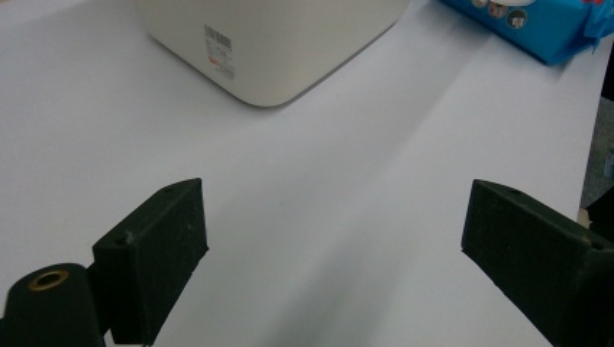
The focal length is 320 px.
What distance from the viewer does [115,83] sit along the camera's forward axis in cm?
25.2

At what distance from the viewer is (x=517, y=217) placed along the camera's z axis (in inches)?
3.13

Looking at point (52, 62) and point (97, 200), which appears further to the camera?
point (52, 62)

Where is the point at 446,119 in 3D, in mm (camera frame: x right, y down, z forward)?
(125, -49, 281)

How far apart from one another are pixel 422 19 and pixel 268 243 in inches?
12.86

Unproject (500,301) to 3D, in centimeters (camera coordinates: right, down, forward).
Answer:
(12.2, 8.1, 19.6)

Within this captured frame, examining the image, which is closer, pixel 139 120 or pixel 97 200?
pixel 97 200

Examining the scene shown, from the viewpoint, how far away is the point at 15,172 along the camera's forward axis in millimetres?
199

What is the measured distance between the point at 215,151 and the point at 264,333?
0.127 metres

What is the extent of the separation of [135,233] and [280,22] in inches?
6.40

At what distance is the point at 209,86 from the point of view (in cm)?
26.5

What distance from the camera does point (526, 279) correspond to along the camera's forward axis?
78 millimetres

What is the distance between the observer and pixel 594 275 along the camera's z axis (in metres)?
0.064

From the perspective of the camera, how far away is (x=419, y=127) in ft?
0.887

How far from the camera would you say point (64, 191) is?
0.197m

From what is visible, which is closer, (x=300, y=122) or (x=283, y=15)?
(x=283, y=15)

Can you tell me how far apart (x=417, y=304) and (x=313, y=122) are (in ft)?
0.500

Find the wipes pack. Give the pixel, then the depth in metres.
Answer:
(535,28), 0.333 metres
